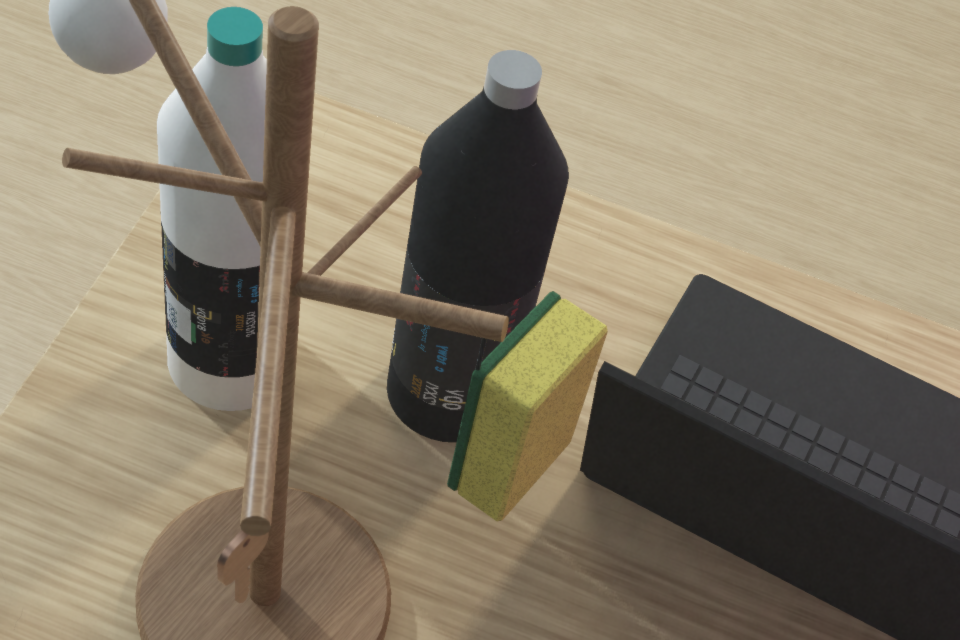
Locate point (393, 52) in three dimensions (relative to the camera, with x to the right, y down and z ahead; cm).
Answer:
(-13.6, -42.1, 246.2)

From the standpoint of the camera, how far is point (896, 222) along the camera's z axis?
238.4 centimetres

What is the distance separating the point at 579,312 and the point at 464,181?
15.6 cm

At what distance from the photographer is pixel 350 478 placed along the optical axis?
3.435 feet

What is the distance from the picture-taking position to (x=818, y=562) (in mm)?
978

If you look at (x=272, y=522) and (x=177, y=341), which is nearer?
(x=272, y=522)

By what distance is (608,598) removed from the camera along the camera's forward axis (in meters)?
1.019

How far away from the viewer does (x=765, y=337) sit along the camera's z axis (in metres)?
1.152

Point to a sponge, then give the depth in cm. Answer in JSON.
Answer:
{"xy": [525, 405], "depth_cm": 72.3}

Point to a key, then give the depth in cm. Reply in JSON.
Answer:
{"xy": [239, 562], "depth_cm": 56.2}

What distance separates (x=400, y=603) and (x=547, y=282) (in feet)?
0.952

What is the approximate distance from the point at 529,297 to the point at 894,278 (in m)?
1.466

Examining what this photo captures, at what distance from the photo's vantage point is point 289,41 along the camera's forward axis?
59.4cm

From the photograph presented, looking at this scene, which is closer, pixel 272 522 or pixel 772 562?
pixel 272 522

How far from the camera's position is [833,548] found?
3.095 ft

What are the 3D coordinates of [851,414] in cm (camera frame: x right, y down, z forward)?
(26.6, 6.8, 112.0)

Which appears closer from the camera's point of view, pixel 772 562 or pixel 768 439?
pixel 772 562

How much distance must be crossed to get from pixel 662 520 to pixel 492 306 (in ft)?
0.698

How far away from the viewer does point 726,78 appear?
2528 mm
